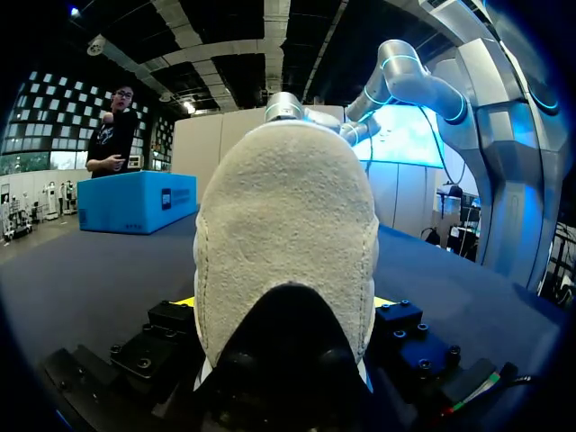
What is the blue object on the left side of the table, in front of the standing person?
It is a box.
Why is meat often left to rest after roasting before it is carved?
Resting helps the meat keep more of its juices when it is cut.
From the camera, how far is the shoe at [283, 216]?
0.07 m
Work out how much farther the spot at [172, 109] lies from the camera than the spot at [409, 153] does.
3.17 m
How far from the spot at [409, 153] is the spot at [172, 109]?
6.67 m
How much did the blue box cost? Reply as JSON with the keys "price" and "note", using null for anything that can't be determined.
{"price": null, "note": "The price can't be told from the photo."}
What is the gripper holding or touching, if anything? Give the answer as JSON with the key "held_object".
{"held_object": "a beige, suede-like shoe"}
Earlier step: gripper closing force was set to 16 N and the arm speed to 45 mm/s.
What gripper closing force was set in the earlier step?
16 N
